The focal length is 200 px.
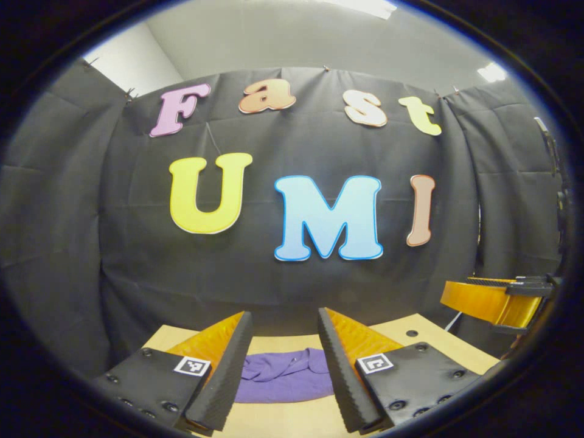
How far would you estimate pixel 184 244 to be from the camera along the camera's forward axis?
26.04 inches

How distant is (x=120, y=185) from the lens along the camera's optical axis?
2.203 ft

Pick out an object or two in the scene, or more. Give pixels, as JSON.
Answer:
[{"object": "garment", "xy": [283, 380]}, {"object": "table", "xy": [429, 340]}, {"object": "booth wall", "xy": [76, 243]}]

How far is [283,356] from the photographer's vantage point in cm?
51.2

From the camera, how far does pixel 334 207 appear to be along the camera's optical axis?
0.666 meters

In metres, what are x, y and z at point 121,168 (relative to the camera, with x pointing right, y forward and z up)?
(-0.863, 0.677, 0.302)

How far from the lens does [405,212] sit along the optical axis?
0.701m

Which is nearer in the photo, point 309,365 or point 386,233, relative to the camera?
point 309,365

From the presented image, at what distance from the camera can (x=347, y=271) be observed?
679 millimetres

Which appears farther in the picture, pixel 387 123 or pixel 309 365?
pixel 387 123

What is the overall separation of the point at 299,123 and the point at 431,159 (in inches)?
25.46

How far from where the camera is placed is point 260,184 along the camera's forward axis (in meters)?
0.681

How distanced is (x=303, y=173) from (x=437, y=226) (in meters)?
0.661

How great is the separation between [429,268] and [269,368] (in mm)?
818

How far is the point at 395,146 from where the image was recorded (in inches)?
27.60

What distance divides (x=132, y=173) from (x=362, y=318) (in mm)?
1304

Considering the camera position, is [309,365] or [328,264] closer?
[309,365]

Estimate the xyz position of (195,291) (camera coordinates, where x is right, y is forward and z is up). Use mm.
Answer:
(-376, 646, -320)
